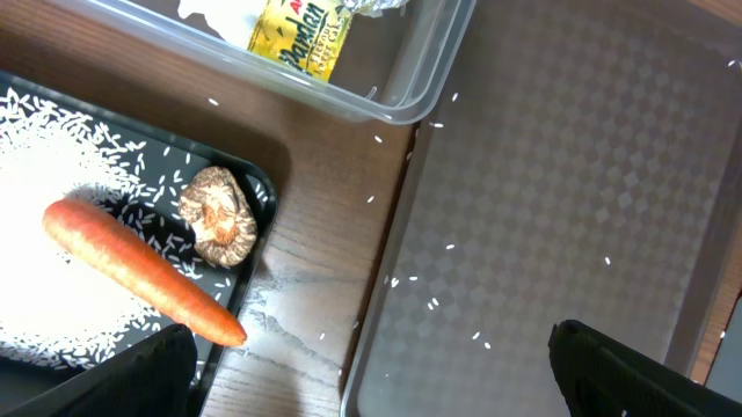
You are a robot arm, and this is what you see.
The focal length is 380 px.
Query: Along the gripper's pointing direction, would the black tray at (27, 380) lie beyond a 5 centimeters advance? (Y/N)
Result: Y.
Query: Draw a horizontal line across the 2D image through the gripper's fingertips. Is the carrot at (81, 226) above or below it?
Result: Above.
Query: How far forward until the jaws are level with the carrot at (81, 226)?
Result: 111 millimeters.
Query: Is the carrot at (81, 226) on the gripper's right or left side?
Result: Left.
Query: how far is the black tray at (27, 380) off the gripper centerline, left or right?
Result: Left 219 millimeters.
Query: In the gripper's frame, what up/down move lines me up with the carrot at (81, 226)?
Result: Down 28 millimeters.
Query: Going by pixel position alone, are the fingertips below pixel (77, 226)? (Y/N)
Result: Y.
